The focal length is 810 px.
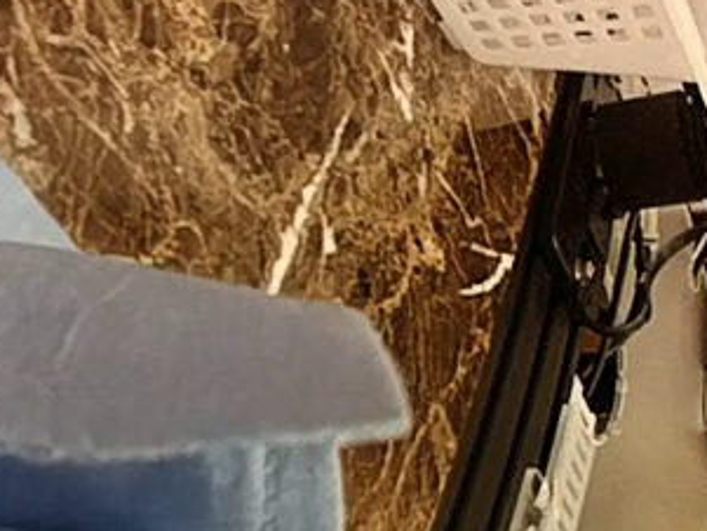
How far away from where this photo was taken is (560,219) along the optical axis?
0.384 meters

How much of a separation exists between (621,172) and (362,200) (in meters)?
0.212

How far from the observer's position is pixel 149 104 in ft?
0.630

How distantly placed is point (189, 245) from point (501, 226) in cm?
18.7

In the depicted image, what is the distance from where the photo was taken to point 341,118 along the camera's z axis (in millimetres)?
260

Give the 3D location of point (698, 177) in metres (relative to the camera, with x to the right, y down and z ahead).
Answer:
(0.179, -0.049, 0.393)

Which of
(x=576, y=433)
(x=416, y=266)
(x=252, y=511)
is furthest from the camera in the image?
(x=576, y=433)

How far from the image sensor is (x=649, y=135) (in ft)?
1.336

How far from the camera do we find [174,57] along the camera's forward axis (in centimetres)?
20.2

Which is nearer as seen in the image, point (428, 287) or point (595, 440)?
point (428, 287)

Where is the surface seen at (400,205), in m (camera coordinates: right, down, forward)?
(0.016, -0.021, 0.282)

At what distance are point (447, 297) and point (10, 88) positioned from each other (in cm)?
18.5

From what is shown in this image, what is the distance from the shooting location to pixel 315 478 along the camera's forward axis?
0.337ft

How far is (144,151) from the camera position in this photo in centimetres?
18.9

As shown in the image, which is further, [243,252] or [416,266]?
[416,266]

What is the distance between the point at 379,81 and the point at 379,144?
2.5 centimetres

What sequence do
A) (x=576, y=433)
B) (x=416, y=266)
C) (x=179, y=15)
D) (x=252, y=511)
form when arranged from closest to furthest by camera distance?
(x=252, y=511) → (x=179, y=15) → (x=416, y=266) → (x=576, y=433)

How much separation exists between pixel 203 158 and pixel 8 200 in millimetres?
65

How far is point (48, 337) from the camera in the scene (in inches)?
3.70

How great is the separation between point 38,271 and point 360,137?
17.7 cm

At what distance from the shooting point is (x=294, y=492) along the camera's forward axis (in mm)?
101

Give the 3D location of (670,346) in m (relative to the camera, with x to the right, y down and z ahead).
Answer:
(0.242, 0.056, 0.580)
